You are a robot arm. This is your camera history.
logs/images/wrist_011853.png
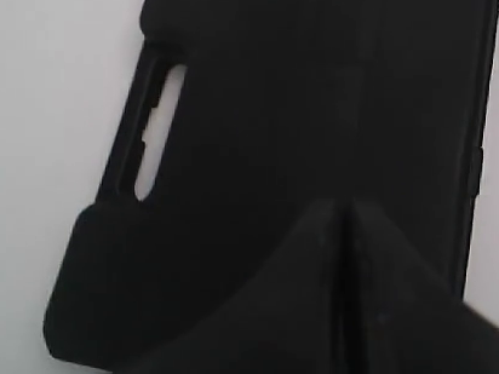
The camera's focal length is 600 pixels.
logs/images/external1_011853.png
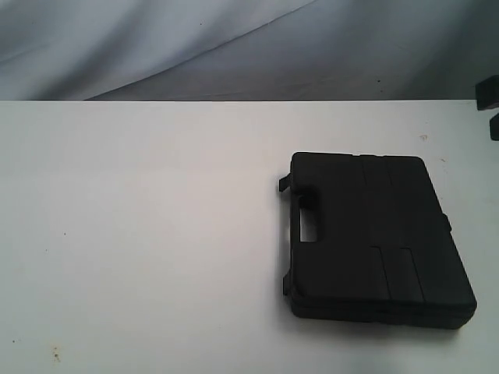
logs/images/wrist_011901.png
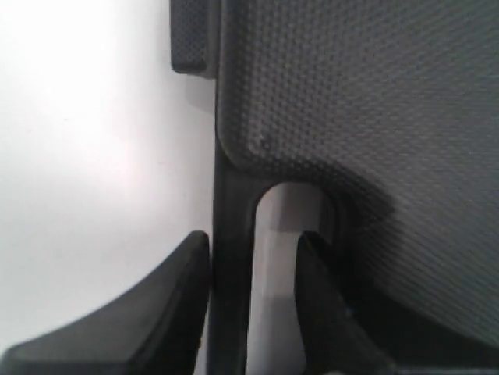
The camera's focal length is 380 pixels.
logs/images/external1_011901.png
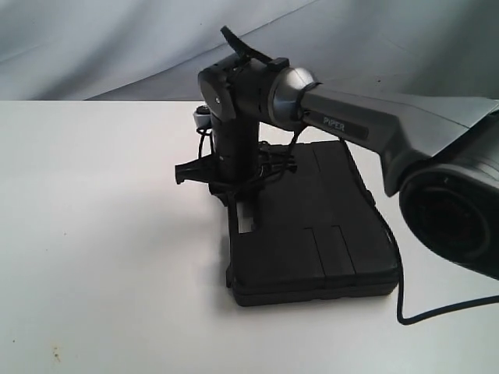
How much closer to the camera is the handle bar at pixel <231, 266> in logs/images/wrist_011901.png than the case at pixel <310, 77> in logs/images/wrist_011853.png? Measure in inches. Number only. 9
